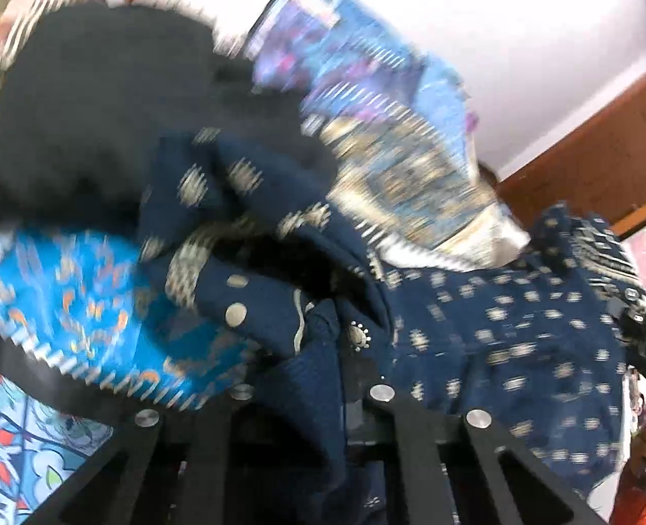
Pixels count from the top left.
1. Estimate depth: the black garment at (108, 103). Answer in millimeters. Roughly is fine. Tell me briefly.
Roughly 146 millimetres from the viewpoint.
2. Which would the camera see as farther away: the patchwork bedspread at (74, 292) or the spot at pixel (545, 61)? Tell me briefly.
The spot at pixel (545, 61) is further away.
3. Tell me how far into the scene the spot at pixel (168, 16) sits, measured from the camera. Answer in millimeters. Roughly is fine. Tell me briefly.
Close to 213 millimetres.
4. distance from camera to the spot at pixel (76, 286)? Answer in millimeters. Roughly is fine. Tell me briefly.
164 millimetres or so.
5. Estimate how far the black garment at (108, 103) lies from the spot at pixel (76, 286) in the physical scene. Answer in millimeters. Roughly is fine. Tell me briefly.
Somewhere around 124 millimetres.
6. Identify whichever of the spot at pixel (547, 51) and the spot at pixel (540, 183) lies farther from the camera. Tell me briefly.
The spot at pixel (540, 183) is further away.
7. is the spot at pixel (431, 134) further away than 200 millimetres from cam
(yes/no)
yes
